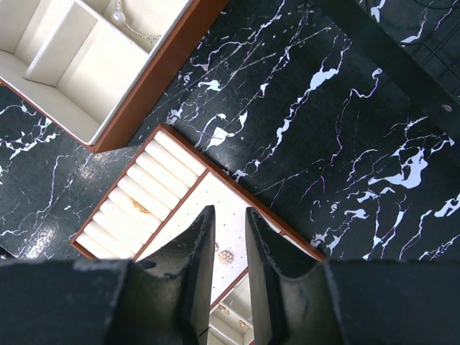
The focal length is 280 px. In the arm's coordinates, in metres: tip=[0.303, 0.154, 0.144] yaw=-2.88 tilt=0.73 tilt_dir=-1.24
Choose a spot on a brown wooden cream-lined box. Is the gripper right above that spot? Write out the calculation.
Brown wooden cream-lined box: pixel (95, 77)
Spot straight below the gripper: (239, 175)
Offset right in the image ≈ -0.137 m
Offset up in the image ≈ 0.096 m
Image right, in the arm's axes = (cos(yaw), sin(yaw)) = (cos(-2.88), sin(-2.88)) = (-0.966, -0.259)
Image up, in the arm's axes = (-sin(yaw), cos(yaw)) = (0.259, -0.966)
Move = offset right * image right + offset up * image up = -0.137 * (-0.966, -0.259) + 0.096 * (0.259, -0.966) = (0.157, -0.057) m
Target = tip + move = (0.303, 0.154) + (0.157, -0.057) = (0.460, 0.097) m
Length of the move = sqrt(0.157^2 + (-0.057)^2) = 0.167 m
Lined up (within 0.02 m)? 0.167 >= 0.02, so no
